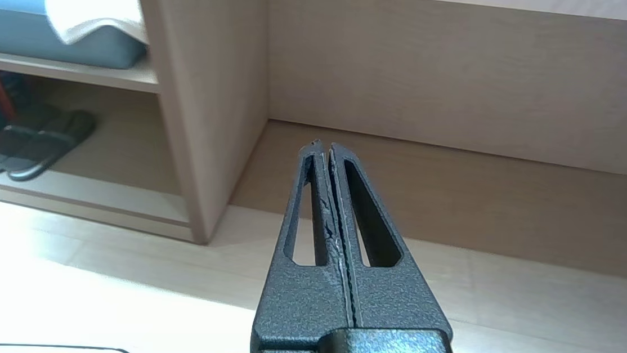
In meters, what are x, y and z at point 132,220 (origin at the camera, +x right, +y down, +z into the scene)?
(-0.442, 0.107, 0.869)

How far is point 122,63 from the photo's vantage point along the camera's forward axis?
601mm

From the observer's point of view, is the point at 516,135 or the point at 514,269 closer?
the point at 514,269

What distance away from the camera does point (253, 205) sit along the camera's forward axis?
3.215ft

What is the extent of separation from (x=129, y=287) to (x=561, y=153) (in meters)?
1.249

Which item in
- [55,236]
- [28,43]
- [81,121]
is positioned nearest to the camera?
[28,43]

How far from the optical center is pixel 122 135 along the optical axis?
1.043 m

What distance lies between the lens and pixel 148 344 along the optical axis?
71.1 cm

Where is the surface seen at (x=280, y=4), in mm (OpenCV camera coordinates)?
(-91, -467, 967)

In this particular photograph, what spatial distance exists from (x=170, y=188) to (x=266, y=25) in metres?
0.517

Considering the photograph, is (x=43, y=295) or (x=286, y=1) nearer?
(x=43, y=295)

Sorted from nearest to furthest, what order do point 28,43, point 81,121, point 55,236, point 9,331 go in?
1. point 28,43
2. point 9,331
3. point 55,236
4. point 81,121

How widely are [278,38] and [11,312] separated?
918mm

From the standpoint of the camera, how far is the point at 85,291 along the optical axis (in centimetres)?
77.8

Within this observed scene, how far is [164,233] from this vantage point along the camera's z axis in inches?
34.76

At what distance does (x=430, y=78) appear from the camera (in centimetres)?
103.4

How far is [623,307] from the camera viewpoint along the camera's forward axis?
83.4 cm

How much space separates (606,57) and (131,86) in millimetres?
1086

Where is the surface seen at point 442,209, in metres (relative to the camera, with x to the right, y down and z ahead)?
(0.352, 0.088, 1.008)

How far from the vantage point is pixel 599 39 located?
34.76 inches

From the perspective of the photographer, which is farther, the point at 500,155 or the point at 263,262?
the point at 500,155

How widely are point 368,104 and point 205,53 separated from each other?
0.611 meters

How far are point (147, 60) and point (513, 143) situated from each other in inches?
41.26
